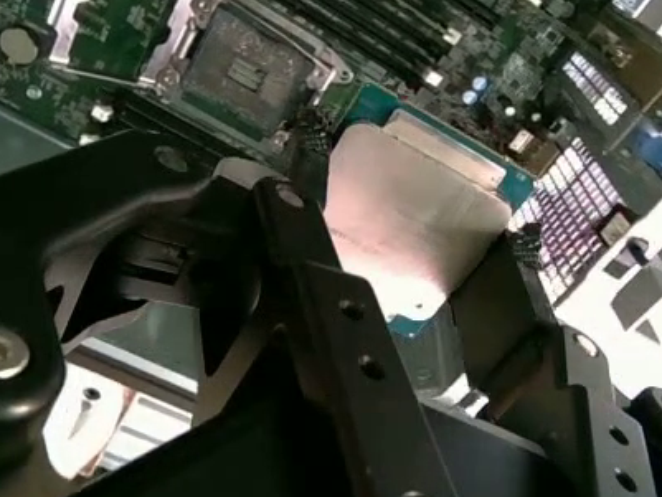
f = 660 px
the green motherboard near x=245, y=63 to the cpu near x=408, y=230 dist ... 24.9 centimeters
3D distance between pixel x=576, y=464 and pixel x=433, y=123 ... 7.5 centimeters
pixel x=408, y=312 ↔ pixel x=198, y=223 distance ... 6.6 centimeters
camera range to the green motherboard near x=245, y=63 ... 36.5 centimeters
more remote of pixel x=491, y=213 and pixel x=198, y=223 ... pixel x=491, y=213
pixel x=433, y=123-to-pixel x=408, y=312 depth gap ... 2.1 centimeters
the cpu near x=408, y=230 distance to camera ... 14.5 centimeters
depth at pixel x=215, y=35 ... 35.6 centimeters
